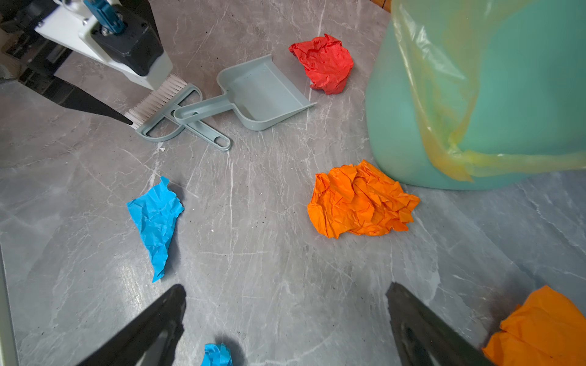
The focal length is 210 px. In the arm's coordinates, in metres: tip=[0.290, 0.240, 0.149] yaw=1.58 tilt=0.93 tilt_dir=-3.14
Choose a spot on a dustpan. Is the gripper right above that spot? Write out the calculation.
Dustpan: pixel (261, 95)
Where the gripper would land: (282, 290)
Offset right in the image ≈ -0.034 m
Offset up in the image ≈ 0.260 m
Image right, in the arm's axes = (cos(yaw), sin(yaw)) = (cos(1.58), sin(1.58)) = (-0.009, 1.000)
Image up, in the arm's axes = (-sin(yaw), cos(yaw)) = (-1.000, -0.009)
Move = offset right × image right + offset up × image up = -0.034 × (-0.009, 1.000) + 0.260 × (-1.000, -0.009) = (-0.260, -0.036) m
Target = tip + move = (0.290, 0.240) + (-0.260, -0.036) = (0.030, 0.204) m
Length of the move = √((-0.260)² + (-0.036)²) = 0.262 m
Lined up (within 0.02 m)? 0.262 ≥ 0.02, so no
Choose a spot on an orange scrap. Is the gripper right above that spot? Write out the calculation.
Orange scrap: pixel (361, 203)
Where the gripper would land: (282, 290)
Offset right in the image ≈ 0.092 m
Offset up in the image ≈ 0.083 m
Image right, in the arm's axes = (cos(yaw), sin(yaw)) = (cos(1.58), sin(1.58)) = (-0.009, 1.000)
Image up, in the arm's axes = (-sin(yaw), cos(yaw)) = (-1.000, -0.009)
Move = offset right × image right + offset up × image up = 0.092 × (-0.009, 1.000) + 0.083 × (-1.000, -0.009) = (-0.084, 0.091) m
Target = tip + move = (0.290, 0.240) + (-0.084, 0.091) = (0.206, 0.331) m
Length of the move = √((-0.084)² + 0.091²) = 0.124 m
Lined up (within 0.02 m)? 0.124 ≥ 0.02, so no
